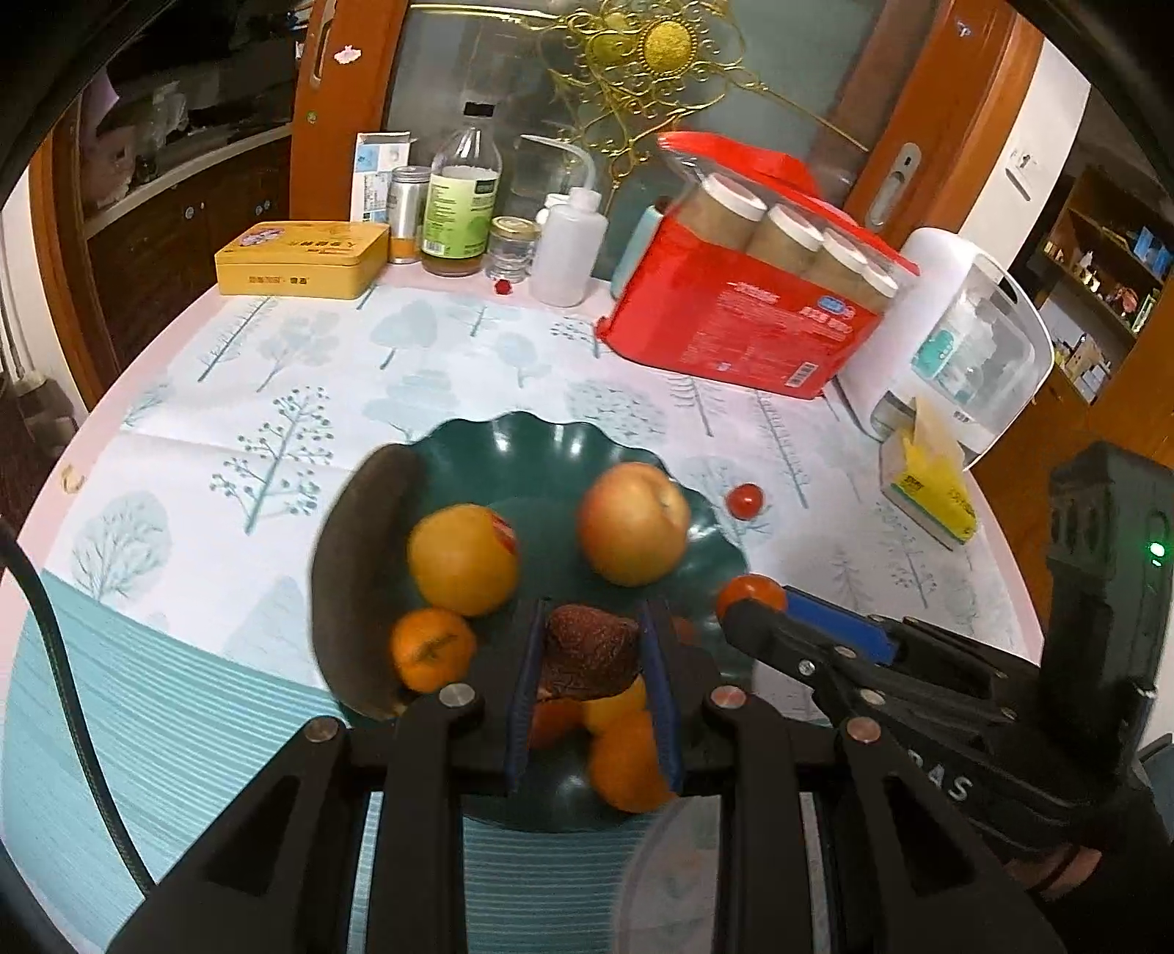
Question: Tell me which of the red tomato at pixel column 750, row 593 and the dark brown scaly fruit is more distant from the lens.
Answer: Looks like the red tomato.

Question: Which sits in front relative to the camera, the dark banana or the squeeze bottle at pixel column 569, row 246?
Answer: It looks like the dark banana is nearer.

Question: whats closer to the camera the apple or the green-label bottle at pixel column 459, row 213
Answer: That would be the apple.

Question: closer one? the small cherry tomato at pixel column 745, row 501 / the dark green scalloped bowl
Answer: The dark green scalloped bowl, it seems.

